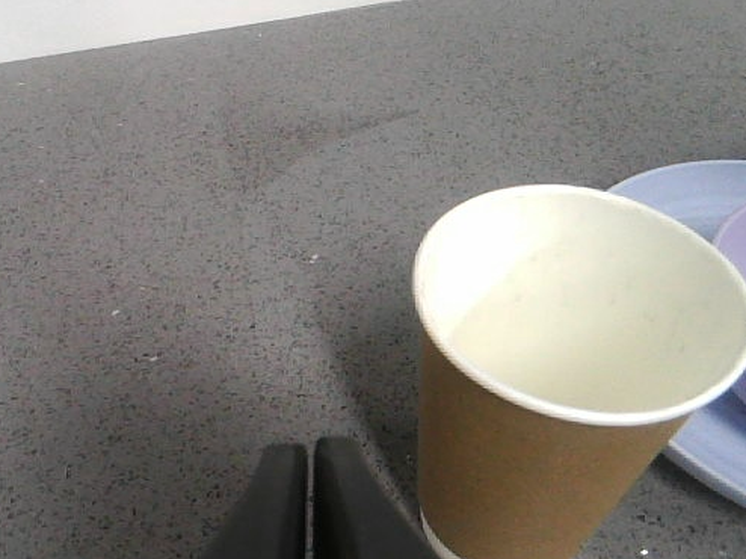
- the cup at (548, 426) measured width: 8.2 centimeters
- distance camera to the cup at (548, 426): 18.1 centimeters
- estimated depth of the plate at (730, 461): 30.0 centimeters
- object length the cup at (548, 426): 11.8 centimeters
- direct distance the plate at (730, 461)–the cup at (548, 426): 16.6 centimeters
